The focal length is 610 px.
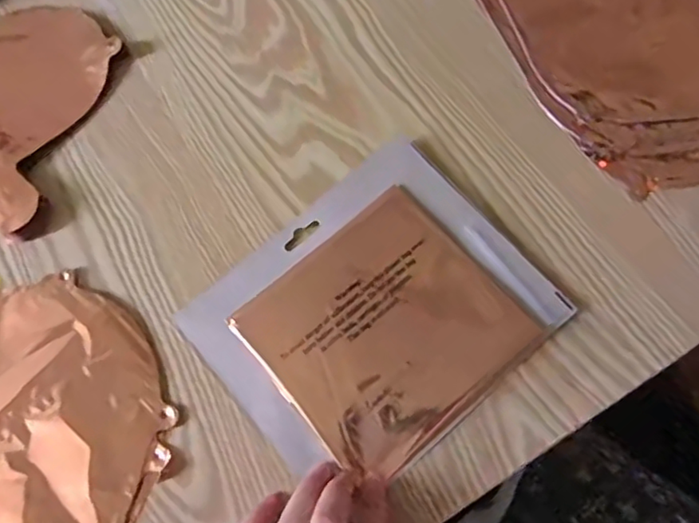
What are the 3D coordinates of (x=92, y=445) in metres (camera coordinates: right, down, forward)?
(-0.151, 0.108, 0.360)

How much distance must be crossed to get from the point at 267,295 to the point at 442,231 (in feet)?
0.390

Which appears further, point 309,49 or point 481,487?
point 309,49

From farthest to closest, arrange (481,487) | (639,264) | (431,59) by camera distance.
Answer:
(431,59)
(639,264)
(481,487)

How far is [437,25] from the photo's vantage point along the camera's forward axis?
0.464 metres

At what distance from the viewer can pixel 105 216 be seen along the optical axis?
41.4cm

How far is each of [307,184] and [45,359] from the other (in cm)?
19.7

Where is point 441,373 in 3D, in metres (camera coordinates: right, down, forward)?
(0.056, 0.068, 0.370)

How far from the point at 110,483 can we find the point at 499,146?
329 mm

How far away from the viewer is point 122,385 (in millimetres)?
370

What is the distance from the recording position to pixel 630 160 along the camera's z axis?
16.46 inches

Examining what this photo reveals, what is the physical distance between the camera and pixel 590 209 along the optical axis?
412mm

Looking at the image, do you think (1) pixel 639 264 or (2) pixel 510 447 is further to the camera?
(1) pixel 639 264

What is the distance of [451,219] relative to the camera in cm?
39.9

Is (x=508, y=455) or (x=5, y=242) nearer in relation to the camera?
(x=508, y=455)

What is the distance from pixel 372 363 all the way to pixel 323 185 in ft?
0.412

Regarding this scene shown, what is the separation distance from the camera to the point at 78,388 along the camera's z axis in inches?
14.54

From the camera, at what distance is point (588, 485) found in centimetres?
49.2

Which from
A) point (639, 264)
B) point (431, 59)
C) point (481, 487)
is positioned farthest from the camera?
point (431, 59)

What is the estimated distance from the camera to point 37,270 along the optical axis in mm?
396

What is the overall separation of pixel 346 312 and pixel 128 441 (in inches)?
5.85

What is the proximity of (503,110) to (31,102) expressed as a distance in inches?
13.25

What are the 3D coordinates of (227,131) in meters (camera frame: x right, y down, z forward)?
(-0.086, -0.092, 0.434)
